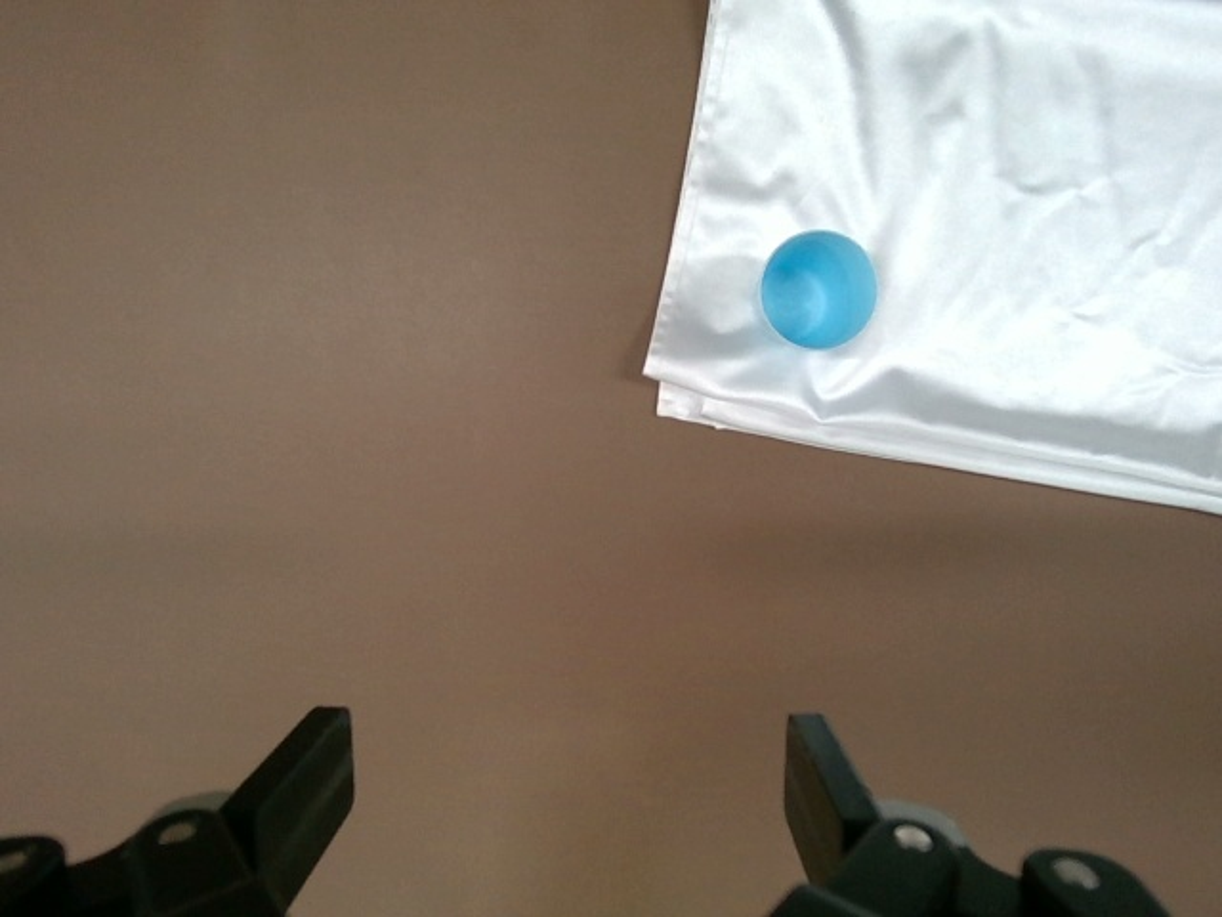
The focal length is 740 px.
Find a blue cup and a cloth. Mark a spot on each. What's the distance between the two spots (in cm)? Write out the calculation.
Blue cup: at (820, 291), depth: about 48.0 cm
Cloth: at (993, 191), depth: about 53.3 cm
Offset across the image: about 16.5 cm
Depth offset = 53.3 - 48.0 = 5.3 cm
Total distance = sqrt(offset across the image^2 + depth offset^2) = sqrt(16.5^2 + 5.3^2) = 17.3 cm
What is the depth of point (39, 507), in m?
0.593
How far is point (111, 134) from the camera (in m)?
0.549
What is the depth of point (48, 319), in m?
0.571
